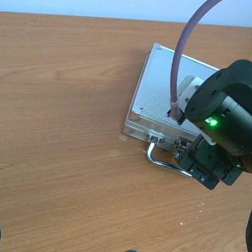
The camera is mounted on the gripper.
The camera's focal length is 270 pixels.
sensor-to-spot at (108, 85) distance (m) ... 0.537
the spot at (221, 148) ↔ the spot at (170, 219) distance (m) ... 0.144
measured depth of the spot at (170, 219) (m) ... 0.406
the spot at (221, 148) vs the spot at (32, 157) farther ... spot at (32, 157)
